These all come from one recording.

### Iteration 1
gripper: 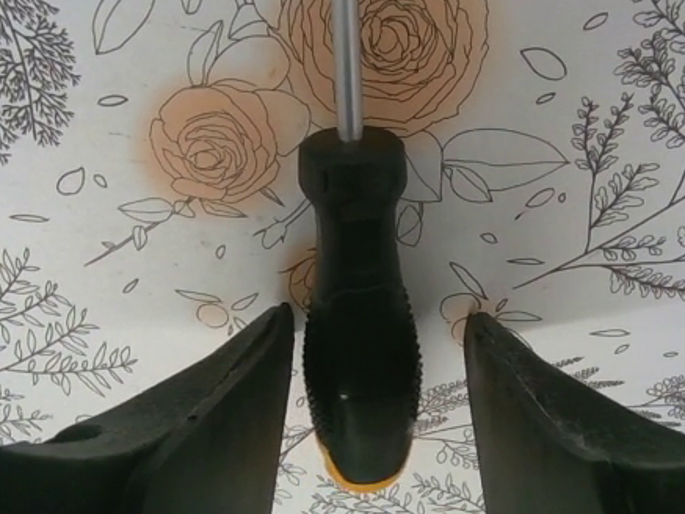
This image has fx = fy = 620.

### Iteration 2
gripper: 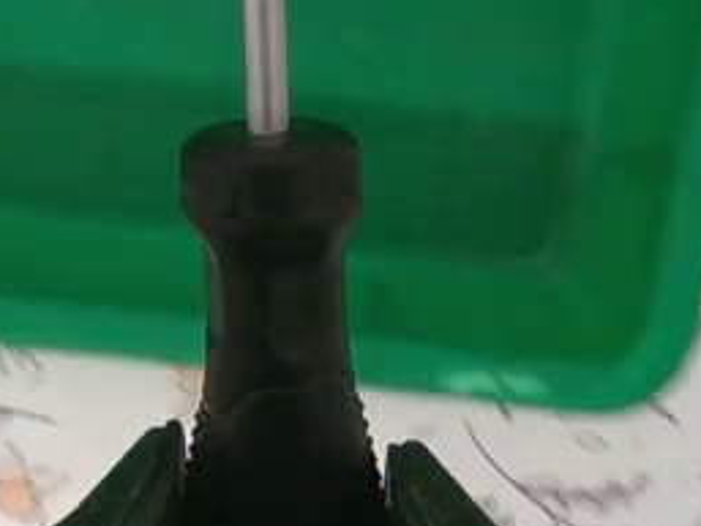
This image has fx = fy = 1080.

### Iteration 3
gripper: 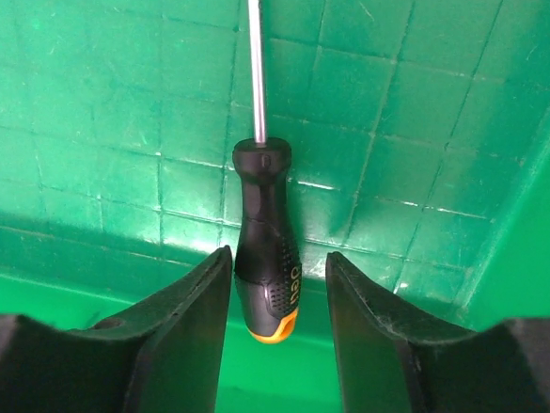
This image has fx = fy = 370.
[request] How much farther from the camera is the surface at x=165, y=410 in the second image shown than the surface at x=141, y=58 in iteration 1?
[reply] 15.9 cm
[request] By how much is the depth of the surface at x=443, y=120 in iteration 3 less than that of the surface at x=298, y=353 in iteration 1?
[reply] 2.5 cm
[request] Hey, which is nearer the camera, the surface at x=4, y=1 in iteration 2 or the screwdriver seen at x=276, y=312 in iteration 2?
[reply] The screwdriver seen at x=276, y=312 in iteration 2
